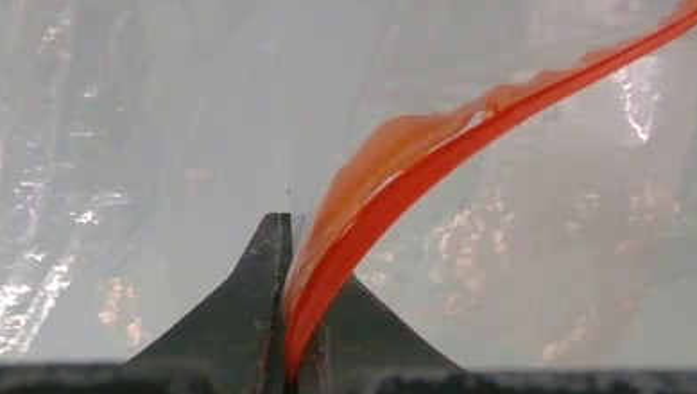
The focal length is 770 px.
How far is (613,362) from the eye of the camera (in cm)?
35.8

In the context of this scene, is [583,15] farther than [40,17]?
Yes

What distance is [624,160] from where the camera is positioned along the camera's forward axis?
0.359m

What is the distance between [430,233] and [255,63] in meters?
0.111

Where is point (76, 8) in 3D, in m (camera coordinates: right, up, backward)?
(-0.127, 0.088, -0.345)

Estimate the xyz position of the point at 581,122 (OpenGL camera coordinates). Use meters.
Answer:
(0.107, 0.035, -0.362)

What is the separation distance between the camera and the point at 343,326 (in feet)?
0.307

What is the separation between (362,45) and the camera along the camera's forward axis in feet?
1.167

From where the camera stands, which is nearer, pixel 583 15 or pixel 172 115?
pixel 172 115

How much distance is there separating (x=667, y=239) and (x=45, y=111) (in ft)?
0.942

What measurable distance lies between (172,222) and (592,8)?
0.725 feet

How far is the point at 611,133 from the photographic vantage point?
362mm

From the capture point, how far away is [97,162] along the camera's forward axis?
33.9 centimetres

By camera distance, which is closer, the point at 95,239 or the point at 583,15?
the point at 95,239

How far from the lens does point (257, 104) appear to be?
13.67 inches

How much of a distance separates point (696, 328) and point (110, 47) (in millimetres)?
296

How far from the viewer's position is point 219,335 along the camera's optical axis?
0.295 ft

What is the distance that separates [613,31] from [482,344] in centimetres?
16.0

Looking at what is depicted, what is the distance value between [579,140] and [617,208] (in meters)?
0.035

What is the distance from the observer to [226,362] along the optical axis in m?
0.082

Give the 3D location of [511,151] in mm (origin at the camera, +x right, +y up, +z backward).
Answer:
(74, 21, -357)
